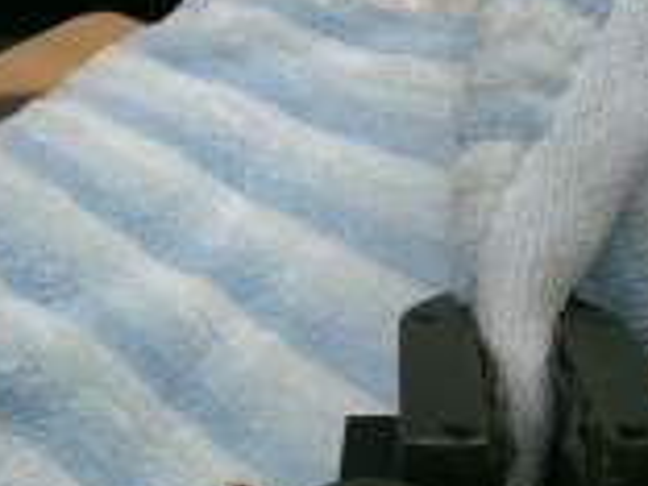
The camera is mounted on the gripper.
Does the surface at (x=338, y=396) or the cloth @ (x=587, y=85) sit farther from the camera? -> Given the surface at (x=338, y=396) and the cloth @ (x=587, y=85), the farther one from the lens is the surface at (x=338, y=396).
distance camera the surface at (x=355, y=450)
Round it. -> In camera coordinates, the surface at (x=355, y=450) has a depth of 3 inches.
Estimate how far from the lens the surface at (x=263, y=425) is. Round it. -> The picture puts the surface at (x=263, y=425) at a depth of 5 inches.
